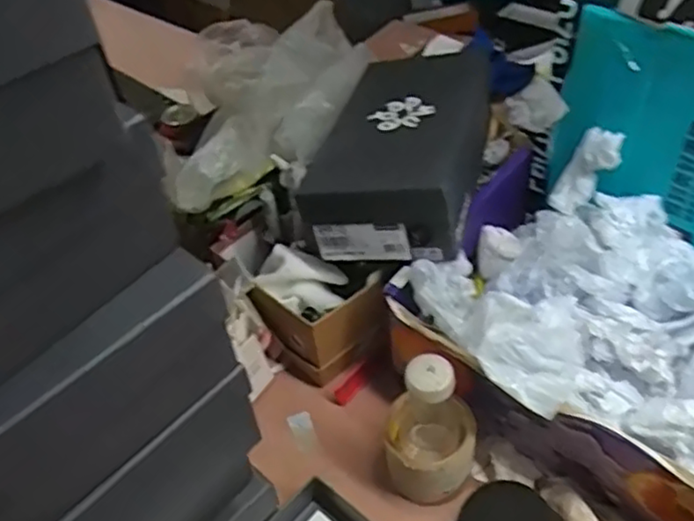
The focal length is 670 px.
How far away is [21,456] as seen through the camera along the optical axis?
35.4 centimetres

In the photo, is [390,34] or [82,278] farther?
[390,34]

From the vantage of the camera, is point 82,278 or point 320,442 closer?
point 82,278

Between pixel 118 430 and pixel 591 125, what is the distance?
0.588 metres

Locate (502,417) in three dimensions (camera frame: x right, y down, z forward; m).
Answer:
(0.154, 0.155, 0.664)

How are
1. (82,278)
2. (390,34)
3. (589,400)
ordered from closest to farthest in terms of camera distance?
(82,278) < (589,400) < (390,34)

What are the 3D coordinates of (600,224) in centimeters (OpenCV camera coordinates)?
(27.1, -3.8, 71.4)

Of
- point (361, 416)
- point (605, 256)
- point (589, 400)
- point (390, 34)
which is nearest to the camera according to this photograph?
point (589, 400)

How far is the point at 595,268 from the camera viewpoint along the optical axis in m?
0.685

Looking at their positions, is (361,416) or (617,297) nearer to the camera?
(617,297)

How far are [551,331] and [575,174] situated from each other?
214 mm

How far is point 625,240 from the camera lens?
70.5 centimetres

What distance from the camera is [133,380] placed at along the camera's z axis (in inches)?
15.40

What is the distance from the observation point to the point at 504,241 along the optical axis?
30.85 inches

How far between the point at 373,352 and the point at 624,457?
0.299 metres

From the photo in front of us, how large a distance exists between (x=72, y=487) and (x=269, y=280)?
0.396 meters

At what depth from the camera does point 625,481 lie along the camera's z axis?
0.603 metres

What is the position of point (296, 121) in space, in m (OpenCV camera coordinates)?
(-0.062, -0.171, 0.830)

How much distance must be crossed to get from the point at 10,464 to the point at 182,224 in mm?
544

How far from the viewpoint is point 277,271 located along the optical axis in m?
0.763

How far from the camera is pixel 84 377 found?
360 mm

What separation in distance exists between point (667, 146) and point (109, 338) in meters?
0.581

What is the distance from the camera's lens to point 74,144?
0.310m
